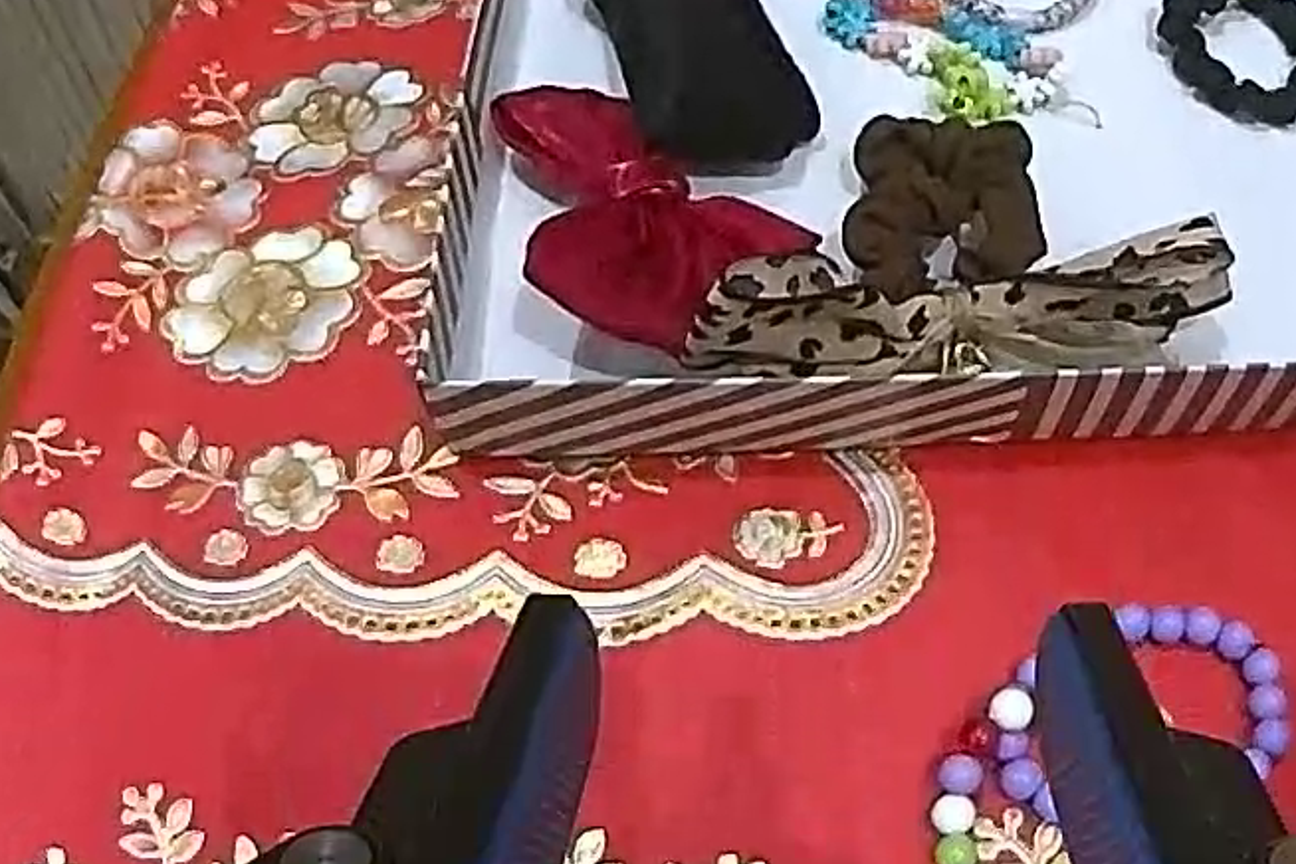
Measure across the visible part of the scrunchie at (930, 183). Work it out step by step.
True size ≈ 5.2 cm
Edge pixels: (849, 209), (1039, 209)
Apparent size = 1039 - 849 = 190 px
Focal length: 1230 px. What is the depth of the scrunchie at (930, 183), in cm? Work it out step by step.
Distance from the camera = focal length × true size / apparent size = 1230 × 5.2 / 190 = 33.7 cm
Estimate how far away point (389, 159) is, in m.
0.372
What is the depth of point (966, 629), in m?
0.289
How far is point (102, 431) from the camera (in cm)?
30.7
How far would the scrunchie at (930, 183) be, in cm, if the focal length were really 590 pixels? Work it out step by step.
Distance from the camera = focal length × true size / apparent size = 590 × 5.2 / 190 = 16.1 cm
